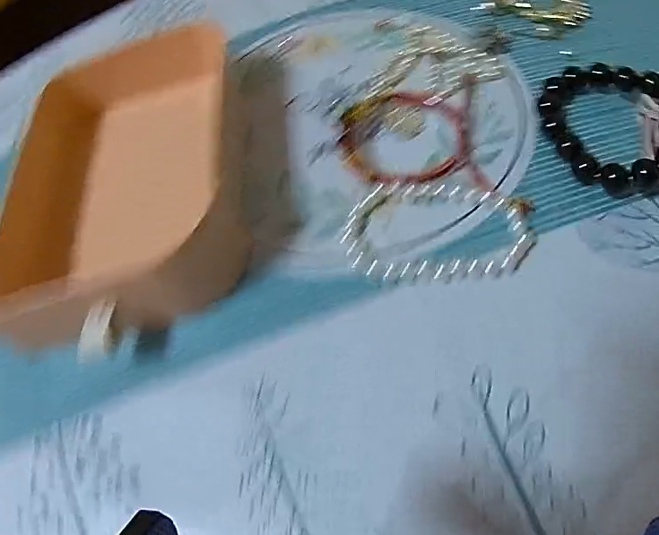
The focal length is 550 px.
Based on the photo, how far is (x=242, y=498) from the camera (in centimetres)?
21.2

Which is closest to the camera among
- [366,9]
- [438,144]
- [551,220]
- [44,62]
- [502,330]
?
[502,330]

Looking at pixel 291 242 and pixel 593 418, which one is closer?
pixel 593 418

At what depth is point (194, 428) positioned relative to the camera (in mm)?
231

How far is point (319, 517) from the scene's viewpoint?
0.20 meters

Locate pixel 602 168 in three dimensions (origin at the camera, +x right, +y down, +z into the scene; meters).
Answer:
(0.130, -0.052, 0.244)

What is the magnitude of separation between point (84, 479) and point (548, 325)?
223mm

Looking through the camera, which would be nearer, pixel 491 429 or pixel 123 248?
pixel 491 429

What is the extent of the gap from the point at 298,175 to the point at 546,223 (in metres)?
0.13

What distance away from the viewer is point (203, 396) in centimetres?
23.7

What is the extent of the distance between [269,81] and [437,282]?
176 millimetres

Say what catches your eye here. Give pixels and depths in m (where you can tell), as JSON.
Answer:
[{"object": "empty pink box", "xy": [121, 185], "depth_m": 0.313}, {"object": "black bead bracelet", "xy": [619, 131]}, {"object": "red cord bracelet", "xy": [408, 135]}, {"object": "cloth-covered table", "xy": [408, 516], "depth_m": 0.195}, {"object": "clear plate", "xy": [498, 113]}, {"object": "pearl bracelet", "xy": [444, 234]}]

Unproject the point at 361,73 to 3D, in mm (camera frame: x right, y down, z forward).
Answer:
(17, -118, 321)

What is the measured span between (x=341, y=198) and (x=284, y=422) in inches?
4.47

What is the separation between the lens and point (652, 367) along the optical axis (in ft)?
0.67

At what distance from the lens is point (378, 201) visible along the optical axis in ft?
0.89

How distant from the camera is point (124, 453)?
0.23 meters

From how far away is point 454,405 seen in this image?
213mm
